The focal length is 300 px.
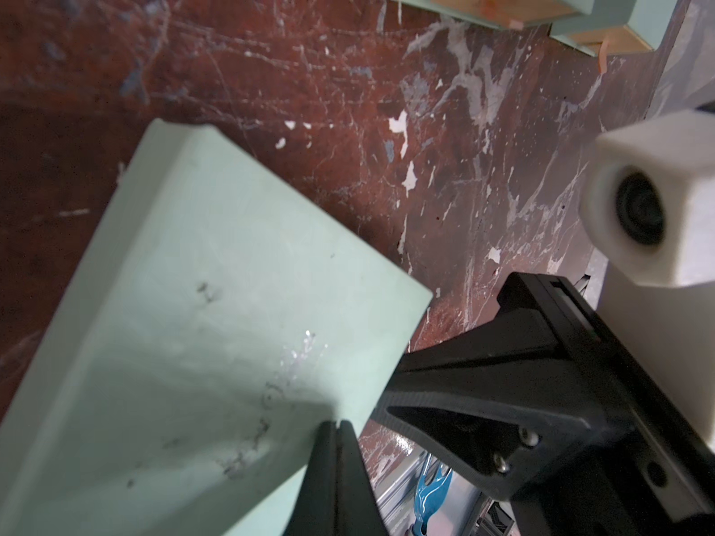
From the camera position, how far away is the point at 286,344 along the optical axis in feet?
0.229

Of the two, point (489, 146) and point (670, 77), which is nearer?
point (489, 146)

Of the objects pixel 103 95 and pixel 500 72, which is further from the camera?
pixel 500 72

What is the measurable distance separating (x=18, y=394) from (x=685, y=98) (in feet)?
2.351

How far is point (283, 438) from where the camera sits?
8.0 centimetres

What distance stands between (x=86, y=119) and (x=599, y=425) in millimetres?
155

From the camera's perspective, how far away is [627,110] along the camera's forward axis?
0.372 metres

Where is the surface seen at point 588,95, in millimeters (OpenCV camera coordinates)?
(188, -133, 262)

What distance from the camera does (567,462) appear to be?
0.368 ft

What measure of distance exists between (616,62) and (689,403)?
0.307 metres

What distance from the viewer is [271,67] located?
0.081 metres

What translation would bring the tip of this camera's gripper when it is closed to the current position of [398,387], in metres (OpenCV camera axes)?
(0.022, -0.008, 0.021)

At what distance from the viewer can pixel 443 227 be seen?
0.172 metres

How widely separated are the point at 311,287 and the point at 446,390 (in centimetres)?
6.9

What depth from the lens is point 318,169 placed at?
10.2 cm

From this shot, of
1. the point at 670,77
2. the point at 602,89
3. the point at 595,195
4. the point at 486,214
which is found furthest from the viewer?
the point at 670,77

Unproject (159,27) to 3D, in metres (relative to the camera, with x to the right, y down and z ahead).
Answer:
(-0.043, -0.049, 0.062)

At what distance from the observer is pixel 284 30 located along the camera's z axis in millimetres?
80

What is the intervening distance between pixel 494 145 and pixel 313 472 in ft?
0.596

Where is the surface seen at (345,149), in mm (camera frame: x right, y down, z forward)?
(-5, -40, 108)

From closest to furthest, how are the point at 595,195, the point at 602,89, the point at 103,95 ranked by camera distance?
the point at 103,95 → the point at 595,195 → the point at 602,89

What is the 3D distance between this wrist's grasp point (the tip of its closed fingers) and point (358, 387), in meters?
0.016

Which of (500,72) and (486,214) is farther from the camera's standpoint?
(486,214)

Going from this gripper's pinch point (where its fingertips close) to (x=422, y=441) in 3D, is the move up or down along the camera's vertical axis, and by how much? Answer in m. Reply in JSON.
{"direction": "down", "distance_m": 0.019}

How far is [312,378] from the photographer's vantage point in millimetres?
80

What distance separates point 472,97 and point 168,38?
13.3 cm

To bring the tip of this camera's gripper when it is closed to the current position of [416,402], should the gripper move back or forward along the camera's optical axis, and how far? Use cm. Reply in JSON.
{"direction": "forward", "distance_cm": 2.0}
